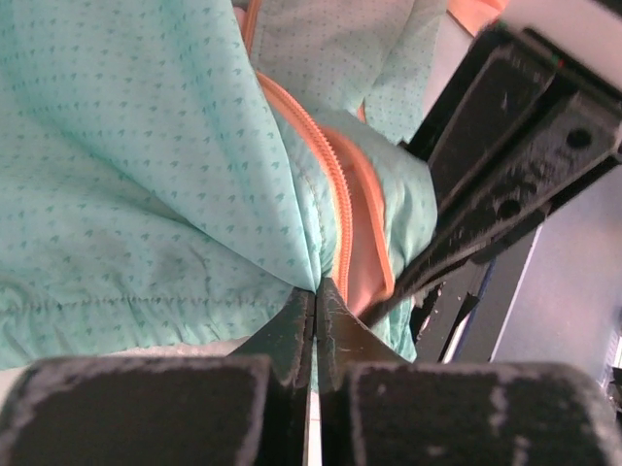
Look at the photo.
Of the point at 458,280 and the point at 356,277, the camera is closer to the point at 356,277.
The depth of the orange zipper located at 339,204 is 5.3 in.
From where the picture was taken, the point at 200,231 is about 5.9 in away.
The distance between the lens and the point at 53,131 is 6.5 in.
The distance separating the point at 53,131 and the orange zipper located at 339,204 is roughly 4.7 in.
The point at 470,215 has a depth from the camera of 6.4 in.
